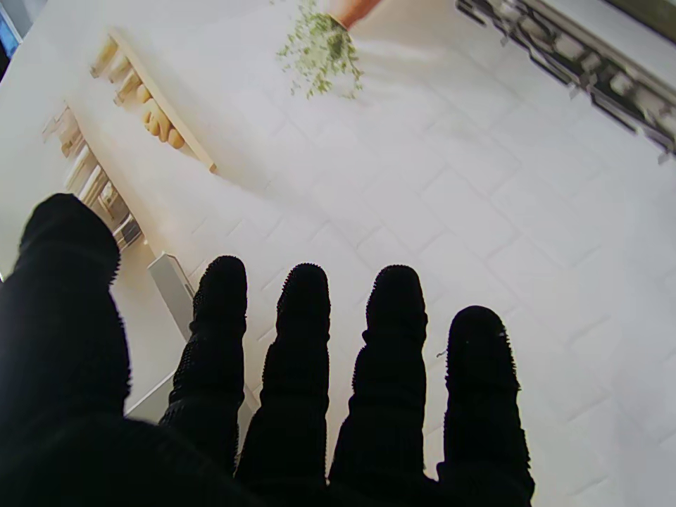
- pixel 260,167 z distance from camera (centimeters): 62.2
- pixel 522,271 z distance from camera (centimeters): 46.7
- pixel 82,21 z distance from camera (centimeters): 85.0
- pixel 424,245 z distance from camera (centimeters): 51.1
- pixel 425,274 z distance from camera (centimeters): 50.6
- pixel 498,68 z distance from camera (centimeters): 50.2
